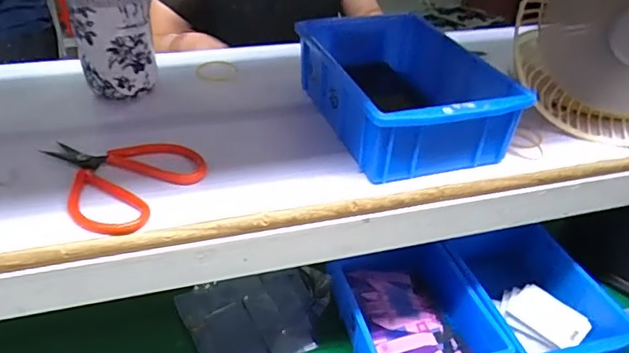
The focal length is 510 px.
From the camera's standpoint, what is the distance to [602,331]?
0.540m

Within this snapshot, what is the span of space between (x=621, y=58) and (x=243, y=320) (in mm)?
435

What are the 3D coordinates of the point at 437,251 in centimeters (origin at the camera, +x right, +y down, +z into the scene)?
(13.8, 8.4, 57.5)

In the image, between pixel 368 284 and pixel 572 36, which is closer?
pixel 572 36

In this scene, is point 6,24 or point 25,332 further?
point 6,24

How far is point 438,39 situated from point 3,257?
0.396m

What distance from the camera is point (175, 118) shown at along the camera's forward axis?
0.466 meters

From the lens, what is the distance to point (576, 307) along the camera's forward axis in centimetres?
56.8

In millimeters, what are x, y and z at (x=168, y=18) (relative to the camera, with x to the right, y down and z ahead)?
(-266, -287, 931)

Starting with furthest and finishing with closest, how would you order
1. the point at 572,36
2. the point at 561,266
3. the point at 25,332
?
the point at 25,332, the point at 561,266, the point at 572,36

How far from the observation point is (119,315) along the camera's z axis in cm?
87.5

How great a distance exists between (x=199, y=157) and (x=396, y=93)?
222 millimetres

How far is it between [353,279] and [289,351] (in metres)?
0.119

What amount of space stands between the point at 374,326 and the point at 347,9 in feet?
2.447

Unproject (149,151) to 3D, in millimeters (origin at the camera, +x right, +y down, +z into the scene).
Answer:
(-128, -19, 398)

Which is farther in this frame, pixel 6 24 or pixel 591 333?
pixel 6 24

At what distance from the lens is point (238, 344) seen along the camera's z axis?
529 millimetres

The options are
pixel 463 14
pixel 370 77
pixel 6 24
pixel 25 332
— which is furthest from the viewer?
pixel 463 14

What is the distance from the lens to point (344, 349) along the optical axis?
534mm

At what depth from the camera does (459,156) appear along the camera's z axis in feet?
1.318

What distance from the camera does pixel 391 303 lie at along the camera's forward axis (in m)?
0.569

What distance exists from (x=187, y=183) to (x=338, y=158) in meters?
0.127

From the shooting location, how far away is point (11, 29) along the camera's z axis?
1331 mm
